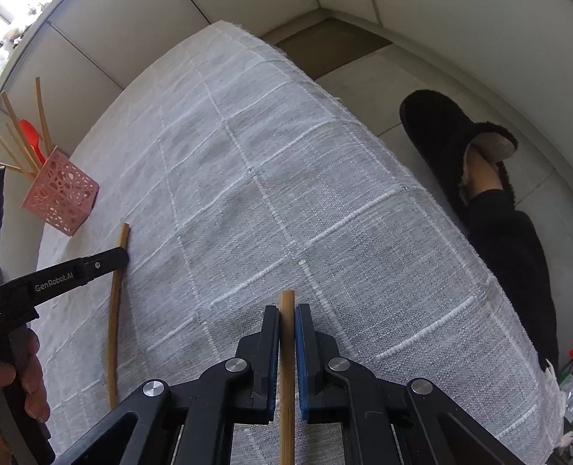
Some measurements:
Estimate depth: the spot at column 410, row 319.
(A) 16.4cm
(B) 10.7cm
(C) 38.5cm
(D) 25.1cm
B
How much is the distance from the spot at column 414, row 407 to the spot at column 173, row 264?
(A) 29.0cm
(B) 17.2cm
B
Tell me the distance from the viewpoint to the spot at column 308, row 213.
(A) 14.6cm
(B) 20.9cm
A
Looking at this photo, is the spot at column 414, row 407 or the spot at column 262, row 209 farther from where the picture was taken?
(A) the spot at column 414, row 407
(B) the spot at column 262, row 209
B
